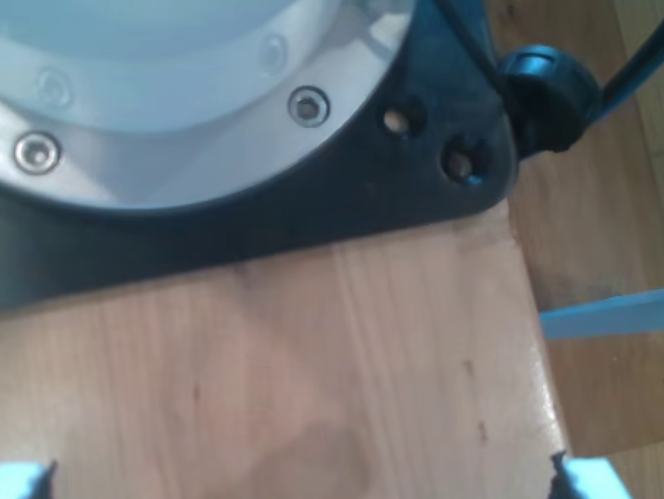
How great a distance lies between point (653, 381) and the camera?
3.452 feet

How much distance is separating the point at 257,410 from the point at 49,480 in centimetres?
6.1

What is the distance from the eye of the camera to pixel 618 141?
112.2 centimetres

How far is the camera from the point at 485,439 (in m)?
0.188

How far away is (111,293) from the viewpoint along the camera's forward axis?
0.586 feet

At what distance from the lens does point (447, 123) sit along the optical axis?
188 mm

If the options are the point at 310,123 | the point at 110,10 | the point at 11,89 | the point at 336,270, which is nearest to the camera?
the point at 110,10

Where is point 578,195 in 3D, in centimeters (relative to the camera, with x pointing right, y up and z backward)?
(31.8, 7.0, -110.3)

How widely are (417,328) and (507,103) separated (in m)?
0.054

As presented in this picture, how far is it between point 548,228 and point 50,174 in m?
0.988

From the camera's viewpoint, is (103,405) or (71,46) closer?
(71,46)

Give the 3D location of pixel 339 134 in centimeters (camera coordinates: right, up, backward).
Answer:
(0.2, 2.4, -17.3)

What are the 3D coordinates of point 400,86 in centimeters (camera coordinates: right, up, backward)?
(1.4, 3.3, -17.3)

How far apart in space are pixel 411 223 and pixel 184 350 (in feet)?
0.184

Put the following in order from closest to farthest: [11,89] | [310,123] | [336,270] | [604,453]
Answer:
[11,89] < [310,123] < [336,270] < [604,453]

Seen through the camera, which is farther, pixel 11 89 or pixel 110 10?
pixel 11 89

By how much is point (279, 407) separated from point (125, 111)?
0.080 m

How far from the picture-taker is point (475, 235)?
7.57 inches

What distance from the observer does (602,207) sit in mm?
1106

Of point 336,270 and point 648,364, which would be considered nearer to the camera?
point 336,270

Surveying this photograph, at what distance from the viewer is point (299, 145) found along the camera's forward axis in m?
0.166

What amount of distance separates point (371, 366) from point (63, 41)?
0.107 meters

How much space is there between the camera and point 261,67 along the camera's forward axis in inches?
4.73
